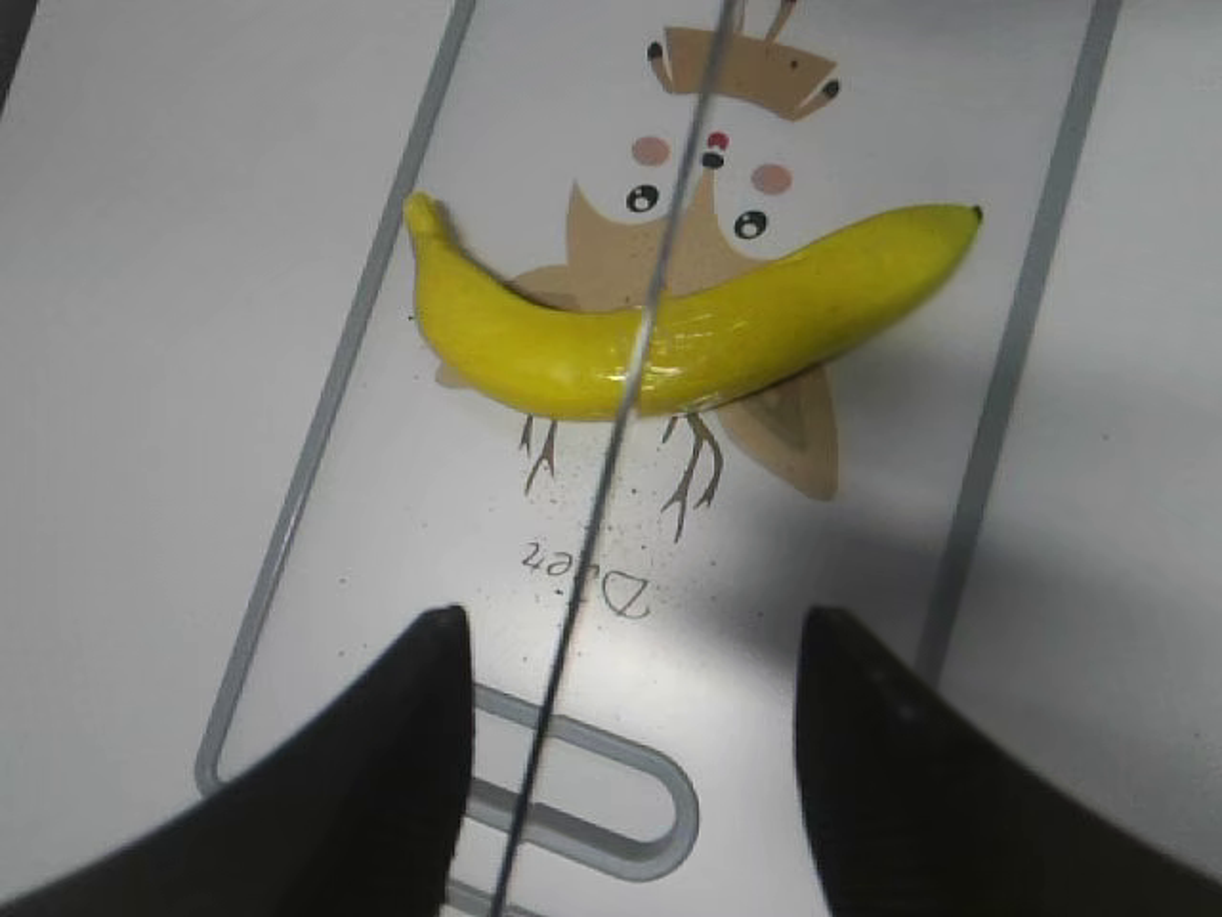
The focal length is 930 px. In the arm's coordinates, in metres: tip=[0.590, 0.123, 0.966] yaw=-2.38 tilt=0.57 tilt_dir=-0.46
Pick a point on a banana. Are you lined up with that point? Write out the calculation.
Banana: at (732, 339)
Going straight down, the gripper lands at: (747, 630)
Gap right in the picture ≈ -0.001 m
Gap up in the picture ≈ 0.086 m
Picture right, in the arm's axes = (cos(yaw), sin(yaw)) = (cos(-2.38), sin(-2.38)) = (-0.724, -0.690)
Picture up, in the arm's axes = (-sin(yaw), cos(yaw)) = (0.690, -0.724)
Move = gap right × picture right + gap up × picture up = -0.001 × (-0.724, -0.690) + 0.086 × (0.690, -0.724) = (0.060, -0.062) m
Target = tip + move = (0.590, 0.123) + (0.060, -0.062) = (0.650, 0.061) m
Length of the move = √(0.060² + (-0.062)²) = 0.086 m
Lined up (within 0.02 m)? 0.086 ≥ 0.02, so no
